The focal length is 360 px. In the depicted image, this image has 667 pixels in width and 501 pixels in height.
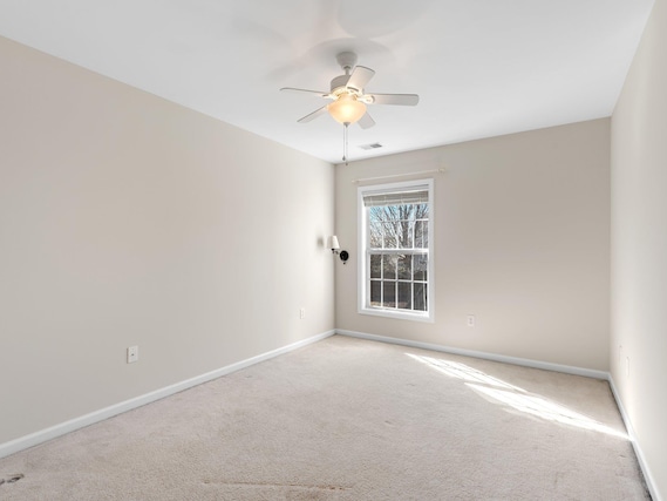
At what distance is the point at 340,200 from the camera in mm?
5074

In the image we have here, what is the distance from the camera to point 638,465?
6.74 feet

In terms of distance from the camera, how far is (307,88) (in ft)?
9.07

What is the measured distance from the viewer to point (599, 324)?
134 inches

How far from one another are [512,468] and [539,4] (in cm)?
245

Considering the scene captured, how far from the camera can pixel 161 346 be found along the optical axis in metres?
2.99

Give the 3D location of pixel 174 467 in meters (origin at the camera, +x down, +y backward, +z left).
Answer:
(1.21, -2.03, 0.89)

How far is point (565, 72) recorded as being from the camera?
2.53 meters

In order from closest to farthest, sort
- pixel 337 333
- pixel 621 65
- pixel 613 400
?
pixel 621 65
pixel 613 400
pixel 337 333

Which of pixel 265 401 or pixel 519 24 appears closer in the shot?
pixel 519 24

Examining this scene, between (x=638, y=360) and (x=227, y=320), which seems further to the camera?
(x=227, y=320)

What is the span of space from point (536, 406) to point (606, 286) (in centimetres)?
142

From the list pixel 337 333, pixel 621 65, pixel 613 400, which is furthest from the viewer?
pixel 337 333

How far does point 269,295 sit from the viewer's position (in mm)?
4046

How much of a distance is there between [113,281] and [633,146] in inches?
144

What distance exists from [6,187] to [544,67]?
347 centimetres

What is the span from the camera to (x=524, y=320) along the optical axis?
377 centimetres

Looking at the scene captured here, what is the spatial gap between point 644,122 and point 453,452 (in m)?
2.19

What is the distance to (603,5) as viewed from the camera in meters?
1.84

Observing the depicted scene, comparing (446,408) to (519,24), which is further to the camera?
(446,408)

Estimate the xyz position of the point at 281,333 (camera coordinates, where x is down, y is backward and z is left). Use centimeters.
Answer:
(96, -421, 60)

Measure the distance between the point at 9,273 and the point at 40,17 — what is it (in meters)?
1.45

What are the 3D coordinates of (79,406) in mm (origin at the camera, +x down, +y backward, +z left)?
(1054, -2460, 1720)
